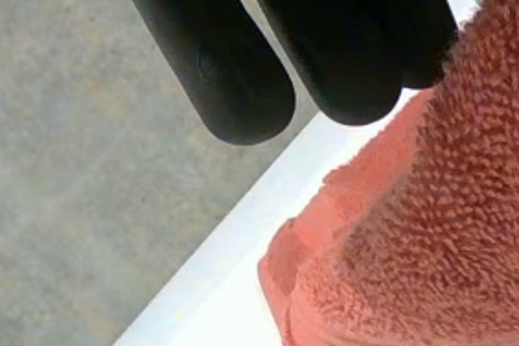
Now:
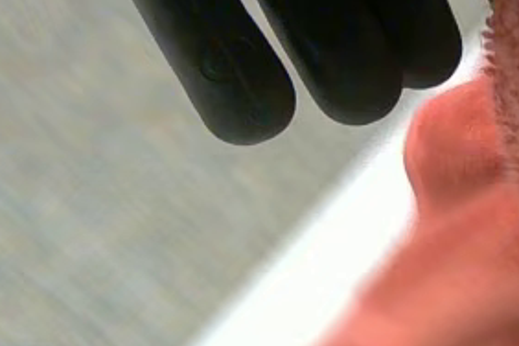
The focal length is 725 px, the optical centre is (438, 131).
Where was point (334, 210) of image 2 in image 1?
[281, 172]
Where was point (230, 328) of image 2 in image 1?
[183, 287]
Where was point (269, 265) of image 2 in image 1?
[222, 226]
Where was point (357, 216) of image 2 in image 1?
[301, 176]
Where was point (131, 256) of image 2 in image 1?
[85, 220]
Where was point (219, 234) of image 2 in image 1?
[172, 197]
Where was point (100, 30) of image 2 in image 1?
out of view
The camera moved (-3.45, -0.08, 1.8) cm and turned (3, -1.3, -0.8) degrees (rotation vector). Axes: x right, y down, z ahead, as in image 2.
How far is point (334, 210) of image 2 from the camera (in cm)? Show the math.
Match in image 1: (281, 172)
Lens distortion: small
Corrected for the turn = (281, 172) rotated by (-3, 1.3, 0.8) degrees = (297, 208)
Disparity in x = 297 - 334 = -37 px
Pixels from centre = 297 - 438 = -141 px
Depth = (focal length * move right - pixels from centre * move ahead) / disparity = (725 * (-3.45) - (-141) * 1.8) / (-37) = (-2501.25 - (-253.8)) / (-37) = -2247.45 / (-37) = 60.7 cm
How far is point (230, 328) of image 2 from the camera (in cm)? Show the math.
Match in image 1: (183, 287)
Lens distortion: small
Corrected for the turn = (183, 287) rotated by (-3, 1.3, 0.8) degrees = (196, 322)
Disparity in x = 196 - 230 = -34 px
Pixels from centre = 196 - 438 = -242 px
Depth = (focal length * move right - pixels from centre * move ahead) / disparity = (725 * (-3.45) - (-242) * 1.8) / (-34) = (-2501.25 - (-435.6)) / (-34) = -2065.65 / (-34) = 60.8 cm
